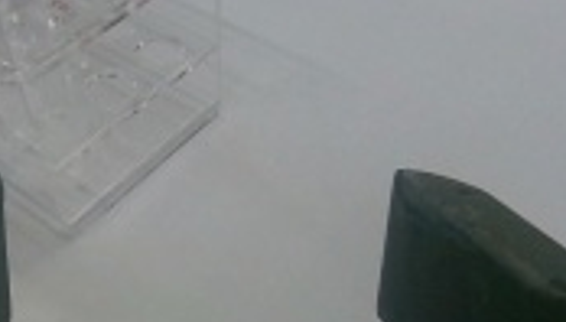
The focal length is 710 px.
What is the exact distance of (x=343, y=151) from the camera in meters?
0.266

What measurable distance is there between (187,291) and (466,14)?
179mm

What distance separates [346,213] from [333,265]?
0.073 ft

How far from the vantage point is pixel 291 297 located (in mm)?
221

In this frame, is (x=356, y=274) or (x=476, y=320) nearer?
(x=476, y=320)

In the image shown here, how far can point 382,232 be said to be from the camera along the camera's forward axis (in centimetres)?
24.1

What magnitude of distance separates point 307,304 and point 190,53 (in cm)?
9.4

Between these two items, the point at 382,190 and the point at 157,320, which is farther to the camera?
the point at 382,190

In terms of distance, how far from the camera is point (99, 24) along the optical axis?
0.193m

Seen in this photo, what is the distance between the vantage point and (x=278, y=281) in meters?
0.225

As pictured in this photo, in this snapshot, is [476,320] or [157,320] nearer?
[476,320]

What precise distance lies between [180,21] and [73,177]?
10.4 cm

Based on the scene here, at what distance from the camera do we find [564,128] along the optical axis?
280 millimetres

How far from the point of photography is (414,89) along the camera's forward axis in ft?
0.953

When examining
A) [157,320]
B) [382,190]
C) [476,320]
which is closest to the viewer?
[476,320]

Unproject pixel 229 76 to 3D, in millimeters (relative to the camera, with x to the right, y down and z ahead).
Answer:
(-23, -34, 291)

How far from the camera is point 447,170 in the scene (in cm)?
26.2

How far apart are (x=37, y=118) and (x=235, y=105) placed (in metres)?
0.099

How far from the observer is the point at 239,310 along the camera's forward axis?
0.216 meters

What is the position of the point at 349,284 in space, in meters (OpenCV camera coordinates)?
(0.020, 0.039, 0.226)

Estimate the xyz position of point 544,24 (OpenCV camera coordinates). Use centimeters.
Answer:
(10.4, -5.4, 32.1)

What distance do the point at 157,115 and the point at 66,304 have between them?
0.082 metres

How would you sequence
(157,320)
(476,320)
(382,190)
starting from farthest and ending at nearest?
(382,190) → (157,320) → (476,320)
